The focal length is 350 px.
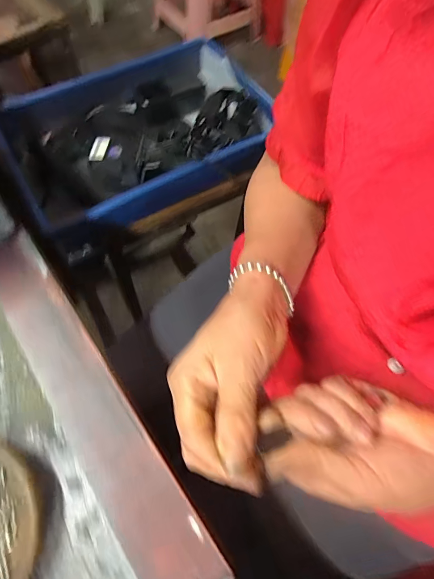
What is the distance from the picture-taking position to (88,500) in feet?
0.78

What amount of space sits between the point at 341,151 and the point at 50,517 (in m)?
0.30

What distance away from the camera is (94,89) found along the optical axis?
55.5 cm

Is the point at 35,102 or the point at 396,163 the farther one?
the point at 35,102

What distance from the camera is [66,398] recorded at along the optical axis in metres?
0.26

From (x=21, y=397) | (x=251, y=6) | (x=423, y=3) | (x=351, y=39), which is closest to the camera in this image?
(x=423, y=3)

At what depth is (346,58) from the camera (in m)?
0.19

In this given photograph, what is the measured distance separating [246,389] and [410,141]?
0.17m

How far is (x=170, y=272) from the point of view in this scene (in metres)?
1.03

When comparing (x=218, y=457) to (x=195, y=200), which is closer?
(x=218, y=457)

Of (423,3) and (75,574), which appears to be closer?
(423,3)

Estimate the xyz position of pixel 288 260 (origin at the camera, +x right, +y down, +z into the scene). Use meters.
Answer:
(0.060, -0.025, 0.300)

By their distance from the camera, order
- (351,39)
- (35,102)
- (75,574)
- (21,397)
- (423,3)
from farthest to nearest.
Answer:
(35,102) → (21,397) → (75,574) → (351,39) → (423,3)

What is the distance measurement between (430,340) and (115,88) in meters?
0.58

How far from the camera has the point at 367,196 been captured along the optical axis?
21.8 cm

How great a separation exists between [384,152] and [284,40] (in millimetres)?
1513

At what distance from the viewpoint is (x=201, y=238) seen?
40.34 inches

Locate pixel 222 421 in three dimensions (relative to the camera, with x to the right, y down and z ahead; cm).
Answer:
(0.3, 7.6, 20.3)

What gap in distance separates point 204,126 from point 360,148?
43.9cm

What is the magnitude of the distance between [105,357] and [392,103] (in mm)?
254

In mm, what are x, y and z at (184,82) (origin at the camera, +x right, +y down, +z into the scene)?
(-61, -376, 620)

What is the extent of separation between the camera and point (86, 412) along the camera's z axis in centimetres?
25.7

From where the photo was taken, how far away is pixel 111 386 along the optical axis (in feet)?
0.87
